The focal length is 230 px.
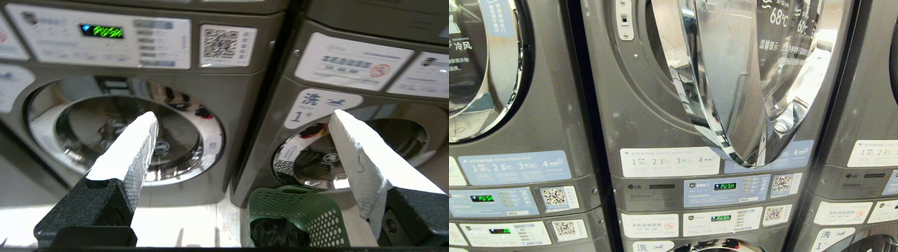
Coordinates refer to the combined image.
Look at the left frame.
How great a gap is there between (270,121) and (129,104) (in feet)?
1.212

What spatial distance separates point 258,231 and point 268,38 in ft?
2.950

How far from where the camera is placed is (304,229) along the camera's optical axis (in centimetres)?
110.0

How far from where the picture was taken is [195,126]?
2.084 feet

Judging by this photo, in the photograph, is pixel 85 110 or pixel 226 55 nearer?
pixel 226 55

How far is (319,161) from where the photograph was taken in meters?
0.777

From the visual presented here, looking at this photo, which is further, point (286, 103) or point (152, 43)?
point (286, 103)

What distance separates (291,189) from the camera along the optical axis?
35.69 inches

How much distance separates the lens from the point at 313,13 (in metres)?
0.395

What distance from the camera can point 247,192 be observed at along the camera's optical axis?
99.5cm

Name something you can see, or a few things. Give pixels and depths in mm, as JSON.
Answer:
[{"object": "green laundry basket", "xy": [298, 210], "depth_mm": 1049}]

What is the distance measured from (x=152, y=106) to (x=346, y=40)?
1.441ft

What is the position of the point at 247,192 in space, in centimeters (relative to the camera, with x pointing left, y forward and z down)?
(-9.3, 98.9, 28.4)

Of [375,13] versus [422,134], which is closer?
[375,13]

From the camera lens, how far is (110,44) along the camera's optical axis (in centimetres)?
40.5

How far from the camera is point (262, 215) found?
42.40 inches

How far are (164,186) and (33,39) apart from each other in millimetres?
644

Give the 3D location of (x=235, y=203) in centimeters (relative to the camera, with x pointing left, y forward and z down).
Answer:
(-4.8, 113.0, 38.2)
